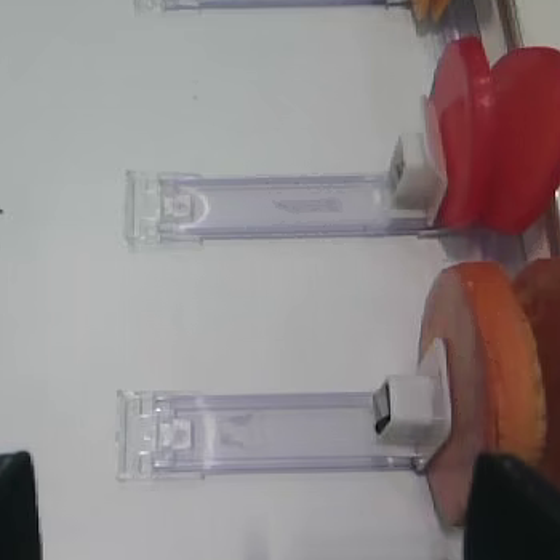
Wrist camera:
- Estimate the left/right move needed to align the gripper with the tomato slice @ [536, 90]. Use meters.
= 0.119 to the right
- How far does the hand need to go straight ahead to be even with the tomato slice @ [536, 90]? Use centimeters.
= 22.2
